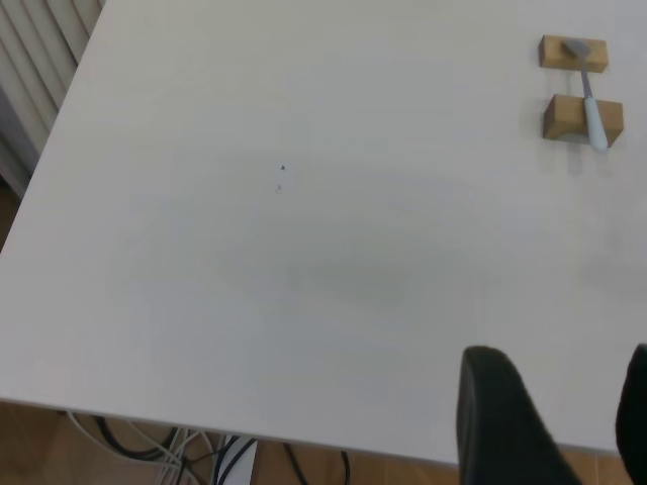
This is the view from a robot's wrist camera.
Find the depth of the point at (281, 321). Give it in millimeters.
I'd estimate 488 millimeters.
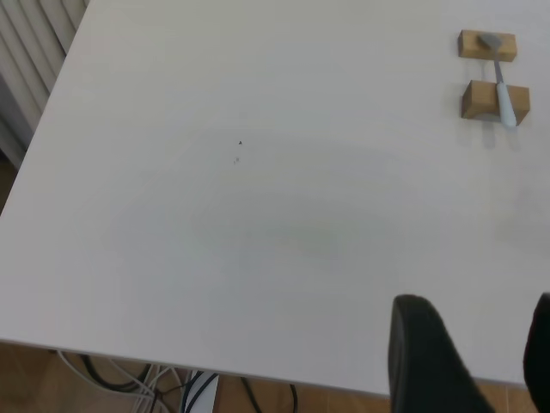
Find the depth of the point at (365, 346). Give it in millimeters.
I'd estimate 458 millimeters.
